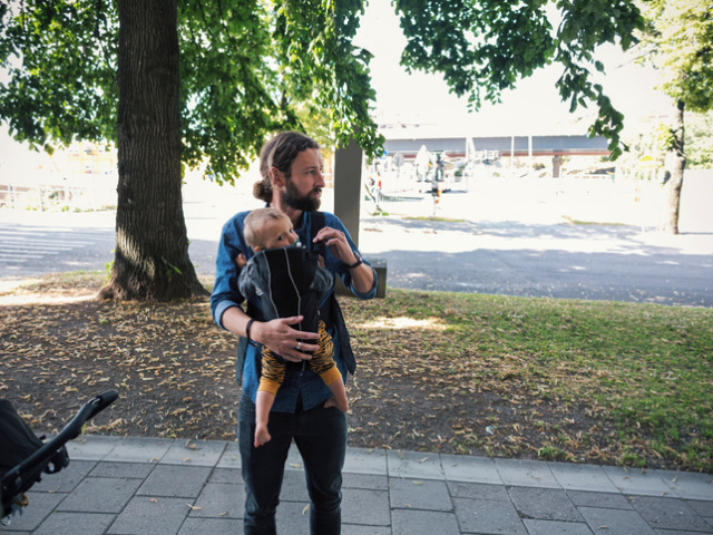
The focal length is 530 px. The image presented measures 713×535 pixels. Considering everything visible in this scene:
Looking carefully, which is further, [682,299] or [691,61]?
[691,61]

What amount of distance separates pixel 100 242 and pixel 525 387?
14.6 meters

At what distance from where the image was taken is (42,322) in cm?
632

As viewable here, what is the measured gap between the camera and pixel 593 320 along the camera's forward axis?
7581mm

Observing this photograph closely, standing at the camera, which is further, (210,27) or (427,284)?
(427,284)

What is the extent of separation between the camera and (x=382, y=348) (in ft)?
19.5

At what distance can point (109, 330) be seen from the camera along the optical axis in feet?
19.8

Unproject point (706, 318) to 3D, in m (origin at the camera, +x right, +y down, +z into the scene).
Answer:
(5.21, 0.76, 8.05)

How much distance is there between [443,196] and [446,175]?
2160cm

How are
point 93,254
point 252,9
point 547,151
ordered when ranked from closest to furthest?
point 252,9, point 93,254, point 547,151

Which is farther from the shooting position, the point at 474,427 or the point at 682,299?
the point at 682,299

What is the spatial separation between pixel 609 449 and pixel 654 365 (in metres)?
2.30

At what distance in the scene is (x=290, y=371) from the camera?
1999 mm

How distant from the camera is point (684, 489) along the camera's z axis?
3486 mm

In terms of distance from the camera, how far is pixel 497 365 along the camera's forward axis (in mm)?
5568

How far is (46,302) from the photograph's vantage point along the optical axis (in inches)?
288

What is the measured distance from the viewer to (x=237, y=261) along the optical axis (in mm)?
2070

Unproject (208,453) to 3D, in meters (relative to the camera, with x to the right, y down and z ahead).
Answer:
(-1.03, 1.29, 3.69)

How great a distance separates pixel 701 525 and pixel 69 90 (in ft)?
34.8

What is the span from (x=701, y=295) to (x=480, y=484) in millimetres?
9742

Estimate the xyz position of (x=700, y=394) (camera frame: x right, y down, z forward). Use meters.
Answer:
(3.21, 1.18, 5.06)

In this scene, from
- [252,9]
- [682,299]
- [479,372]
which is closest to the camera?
[479,372]

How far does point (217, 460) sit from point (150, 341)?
8.45 feet
